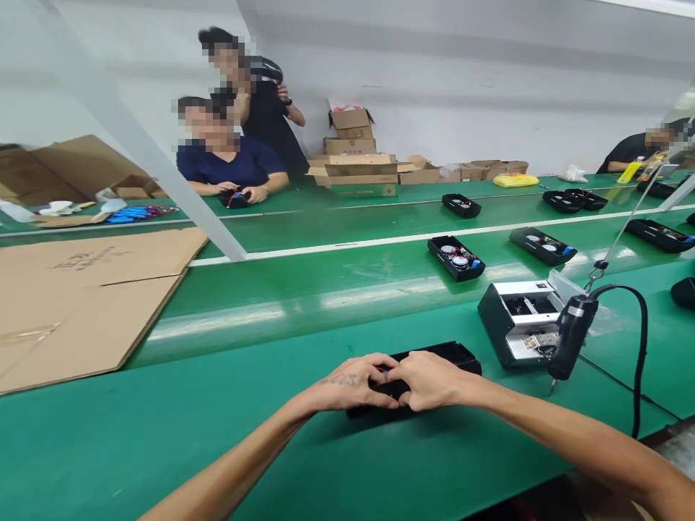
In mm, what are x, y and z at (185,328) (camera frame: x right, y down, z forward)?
(-361, 215, 690)

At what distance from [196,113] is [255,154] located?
280mm

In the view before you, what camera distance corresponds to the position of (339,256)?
2.677ft

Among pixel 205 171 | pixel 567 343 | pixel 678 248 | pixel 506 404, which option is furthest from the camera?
pixel 205 171

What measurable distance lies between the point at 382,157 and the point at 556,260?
3.870 feet

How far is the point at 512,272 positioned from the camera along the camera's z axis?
2.031 feet

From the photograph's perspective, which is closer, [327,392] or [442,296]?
[327,392]

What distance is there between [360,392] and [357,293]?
358 millimetres

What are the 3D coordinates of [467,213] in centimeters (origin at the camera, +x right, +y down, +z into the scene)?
(53.8, -29.0, 93.2)

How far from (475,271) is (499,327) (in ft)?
0.86

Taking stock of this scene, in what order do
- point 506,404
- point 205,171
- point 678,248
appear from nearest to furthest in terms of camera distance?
point 506,404 < point 678,248 < point 205,171

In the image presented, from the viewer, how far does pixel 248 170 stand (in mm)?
1509

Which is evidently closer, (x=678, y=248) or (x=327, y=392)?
(x=327, y=392)

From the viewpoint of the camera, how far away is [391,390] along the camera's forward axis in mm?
350

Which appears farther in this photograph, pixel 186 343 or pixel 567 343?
pixel 186 343

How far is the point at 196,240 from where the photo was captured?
154.0 cm

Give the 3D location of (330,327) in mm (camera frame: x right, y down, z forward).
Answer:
(-35, 213, 585)

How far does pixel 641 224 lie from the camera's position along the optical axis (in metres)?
0.61

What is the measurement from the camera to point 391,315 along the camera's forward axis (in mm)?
572

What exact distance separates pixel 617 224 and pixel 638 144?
1507 millimetres

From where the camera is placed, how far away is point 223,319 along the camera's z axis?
681 millimetres

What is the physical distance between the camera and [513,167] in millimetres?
2480

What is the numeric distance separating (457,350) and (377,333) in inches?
7.62
